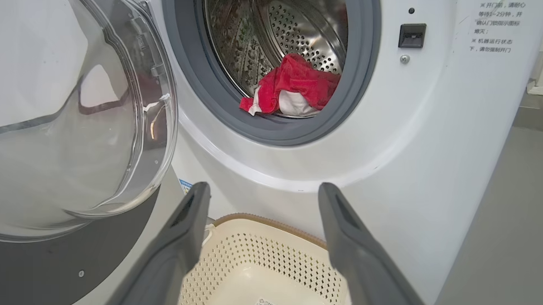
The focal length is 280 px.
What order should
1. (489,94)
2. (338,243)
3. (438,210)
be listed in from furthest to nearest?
(438,210) → (489,94) → (338,243)

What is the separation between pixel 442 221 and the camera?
1.115 feet

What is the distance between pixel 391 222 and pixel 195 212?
36.2 cm

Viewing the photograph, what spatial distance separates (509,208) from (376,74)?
619 millimetres

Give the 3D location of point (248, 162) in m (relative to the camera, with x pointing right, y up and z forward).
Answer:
(-0.044, -0.020, 0.522)

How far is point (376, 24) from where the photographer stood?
0.29 m

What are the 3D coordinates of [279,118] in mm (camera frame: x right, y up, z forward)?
(13, 62, 512)

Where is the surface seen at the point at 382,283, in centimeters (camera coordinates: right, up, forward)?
(2.6, -3.1, 6.4)

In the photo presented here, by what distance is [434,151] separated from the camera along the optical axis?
11.85 inches

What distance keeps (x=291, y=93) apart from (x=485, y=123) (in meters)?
0.28

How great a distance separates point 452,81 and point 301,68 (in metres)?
0.23

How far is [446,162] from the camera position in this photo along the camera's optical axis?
30.0cm

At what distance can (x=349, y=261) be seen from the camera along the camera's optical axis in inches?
2.95

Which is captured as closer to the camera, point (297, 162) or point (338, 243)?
point (338, 243)

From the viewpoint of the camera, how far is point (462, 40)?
0.24 m

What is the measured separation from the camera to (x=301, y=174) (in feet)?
1.50

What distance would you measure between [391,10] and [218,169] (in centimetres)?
40.5

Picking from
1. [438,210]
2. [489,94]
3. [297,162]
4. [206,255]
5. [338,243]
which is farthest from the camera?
[206,255]

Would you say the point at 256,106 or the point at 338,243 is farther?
the point at 256,106

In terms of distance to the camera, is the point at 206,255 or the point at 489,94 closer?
the point at 489,94

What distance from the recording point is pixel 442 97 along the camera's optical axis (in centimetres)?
27.0

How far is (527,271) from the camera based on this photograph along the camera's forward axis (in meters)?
0.53

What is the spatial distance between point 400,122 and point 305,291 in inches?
15.55
